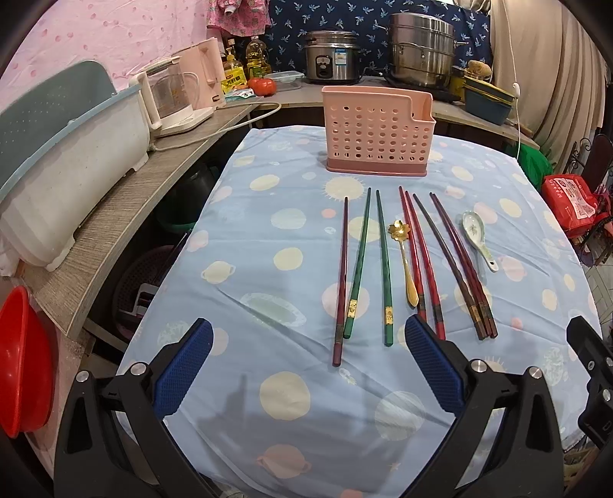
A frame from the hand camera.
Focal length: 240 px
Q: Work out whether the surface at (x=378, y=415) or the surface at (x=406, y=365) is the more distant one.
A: The surface at (x=406, y=365)
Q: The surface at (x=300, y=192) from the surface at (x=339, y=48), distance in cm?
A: 79 cm
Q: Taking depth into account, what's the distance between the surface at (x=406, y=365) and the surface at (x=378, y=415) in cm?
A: 5 cm
